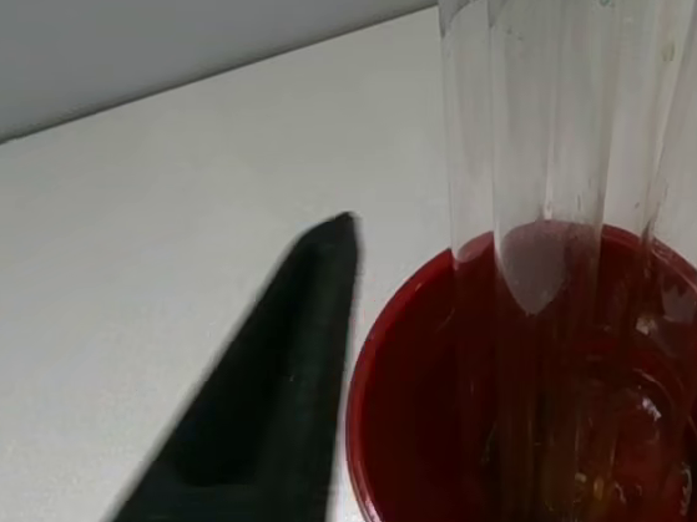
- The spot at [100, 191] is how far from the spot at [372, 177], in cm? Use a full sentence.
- From the spot at [372, 177] to the spot at [100, 191] it is 11.3cm.
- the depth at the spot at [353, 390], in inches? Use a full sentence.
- From the viewpoint of this photo, the spot at [353, 390] is 6.6in away.
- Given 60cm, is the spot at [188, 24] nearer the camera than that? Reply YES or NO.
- YES
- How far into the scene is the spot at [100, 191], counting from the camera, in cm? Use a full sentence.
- The spot at [100, 191] sits 33.7cm from the camera.
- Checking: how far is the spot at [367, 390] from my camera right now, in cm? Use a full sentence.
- The estimated depth of the spot at [367, 390] from the camera is 16.7cm.
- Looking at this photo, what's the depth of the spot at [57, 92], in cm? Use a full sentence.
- The distance between the lens and the spot at [57, 92] is 34.9cm.
